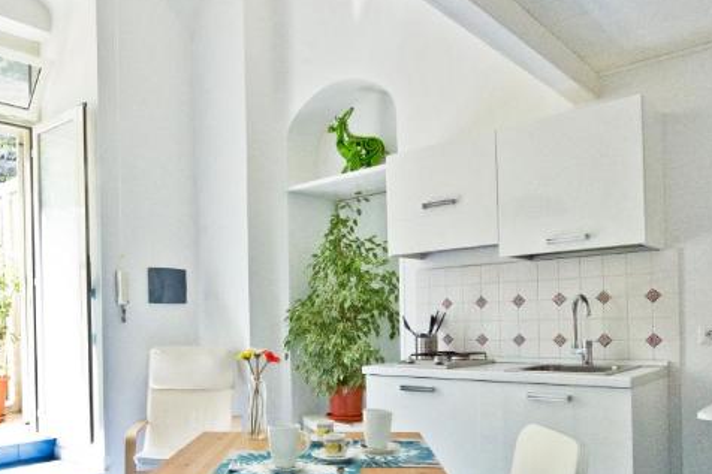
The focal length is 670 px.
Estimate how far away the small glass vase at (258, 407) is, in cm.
214.6
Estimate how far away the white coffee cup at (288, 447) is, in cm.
171.4
